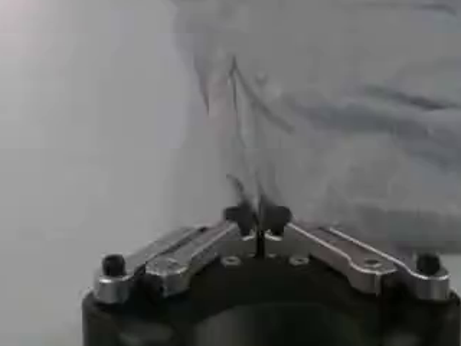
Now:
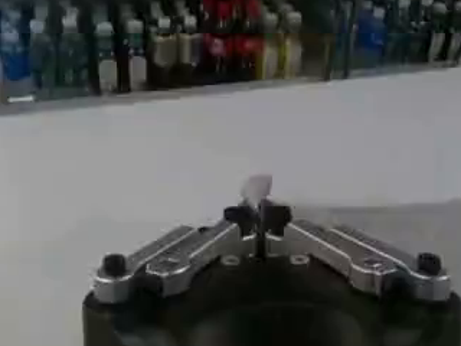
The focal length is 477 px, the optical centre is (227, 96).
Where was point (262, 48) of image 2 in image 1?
out of view
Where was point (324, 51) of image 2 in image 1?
out of view
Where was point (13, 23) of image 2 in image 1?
out of view
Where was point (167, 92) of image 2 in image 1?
out of view
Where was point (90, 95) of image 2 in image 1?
out of view
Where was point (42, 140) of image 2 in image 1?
out of view
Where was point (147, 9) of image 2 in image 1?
out of view
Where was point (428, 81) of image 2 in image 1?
out of view
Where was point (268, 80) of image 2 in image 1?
out of view
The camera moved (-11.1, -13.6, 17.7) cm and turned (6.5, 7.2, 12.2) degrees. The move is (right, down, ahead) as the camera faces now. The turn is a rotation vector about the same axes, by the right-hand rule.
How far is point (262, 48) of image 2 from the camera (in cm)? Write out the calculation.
In image 1: out of view, so can't triangulate
Estimated depth ≈ 127.9 cm
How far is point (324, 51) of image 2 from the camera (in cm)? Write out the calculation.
In image 1: out of view, so can't triangulate
Estimated depth ≈ 128.8 cm
